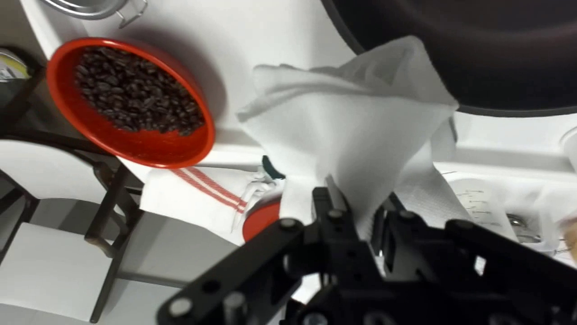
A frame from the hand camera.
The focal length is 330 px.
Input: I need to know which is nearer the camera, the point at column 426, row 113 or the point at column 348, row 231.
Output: the point at column 348, row 231
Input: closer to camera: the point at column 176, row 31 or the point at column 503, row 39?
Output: the point at column 503, row 39
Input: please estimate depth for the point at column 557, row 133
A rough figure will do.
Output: about 33 cm
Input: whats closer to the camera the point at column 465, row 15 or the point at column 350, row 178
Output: the point at column 350, row 178
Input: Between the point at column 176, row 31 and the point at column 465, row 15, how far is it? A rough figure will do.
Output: about 25 cm
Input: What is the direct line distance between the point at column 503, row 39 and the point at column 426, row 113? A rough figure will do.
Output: about 16 cm
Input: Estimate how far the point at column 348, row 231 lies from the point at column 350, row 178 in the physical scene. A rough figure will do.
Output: about 3 cm
